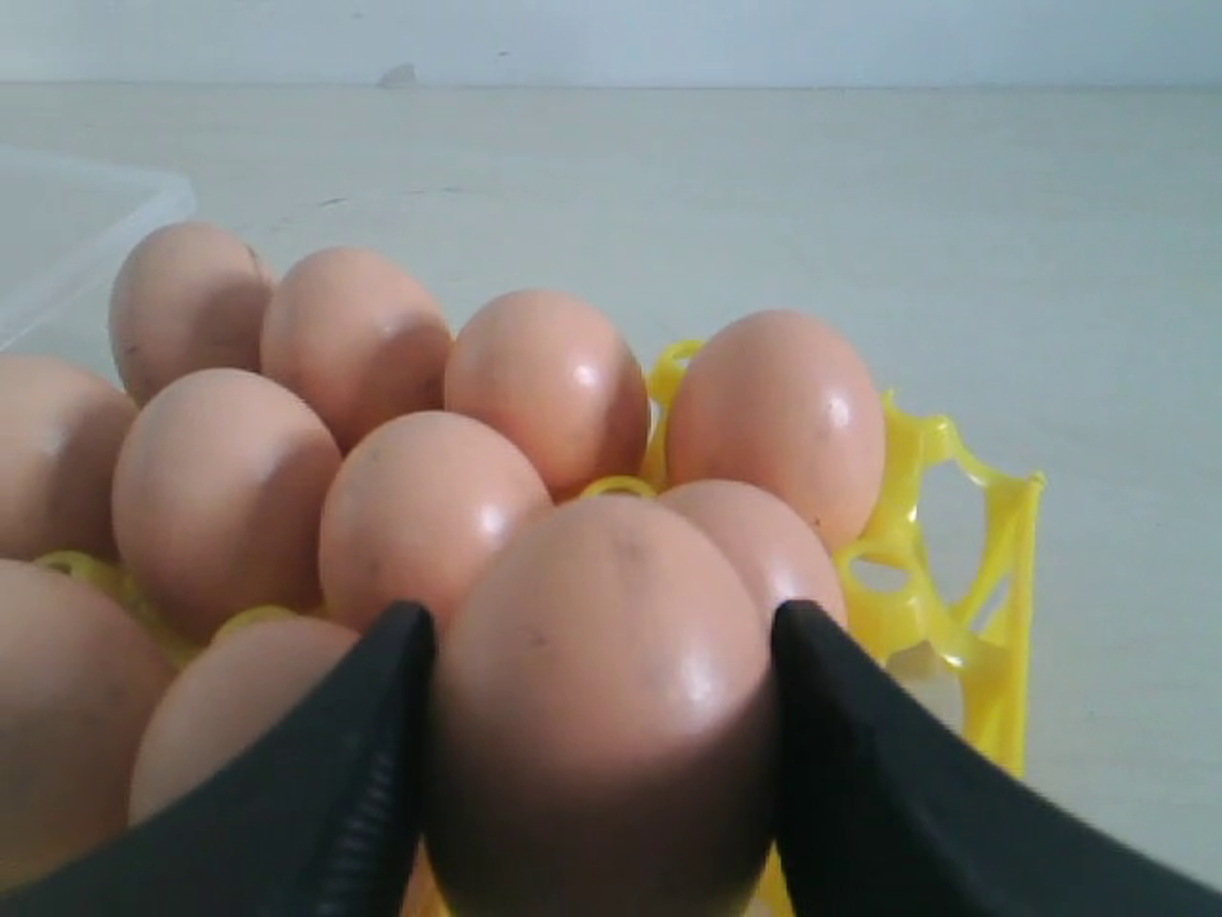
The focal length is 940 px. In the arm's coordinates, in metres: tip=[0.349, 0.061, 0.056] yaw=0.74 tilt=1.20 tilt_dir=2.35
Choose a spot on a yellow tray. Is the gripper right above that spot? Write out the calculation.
Yellow tray: pixel (955, 554)
Where the gripper would land: (602, 668)
Offset right in the image ≈ 0.078 m
Offset up in the image ≈ 0.078 m
Image right, in the arm's axes = (cos(yaw), sin(yaw)) = (cos(0.74), sin(0.74)) = (0.738, 0.674)
Image up, in the arm's axes = (-sin(yaw), cos(yaw)) = (-0.674, 0.738)
Move = offset right × image right + offset up × image up = 0.078 × (0.738, 0.674) + 0.078 × (-0.674, 0.738) = (0.005, 0.110) m
New position = tip + move = (0.349, 0.061) + (0.005, 0.110) = (0.354, 0.171) m
Distance to move = √(0.005² + 0.110²) = 0.110 m
Lined up (within 0.02 m)? 0.110 ≥ 0.02, so no
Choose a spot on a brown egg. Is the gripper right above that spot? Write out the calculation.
Brown egg: pixel (602, 709)
Where the gripper would land: (602, 668)
Offset right in the image ≈ 0.002 m
Offset up in the image ≈ -0.021 m
Image right, in the arm's axes = (cos(yaw), sin(yaw)) = (cos(0.74), sin(0.74)) = (0.738, 0.674)
Image up, in the arm's axes = (-sin(yaw), cos(yaw)) = (-0.674, 0.738)
Move = offset right × image right + offset up × image up = 0.002 × (0.738, 0.674) + (-0.021) × (-0.674, 0.738) = (0.016, -0.014) m
New position = tip + move = (0.349, 0.061) + (0.016, -0.014) = (0.365, 0.047) m
Distance to move = √(0.016² + (-0.014)²) = 0.021 m
Lined up (within 0.02 m)? 0.021 ≥ 0.02, so no
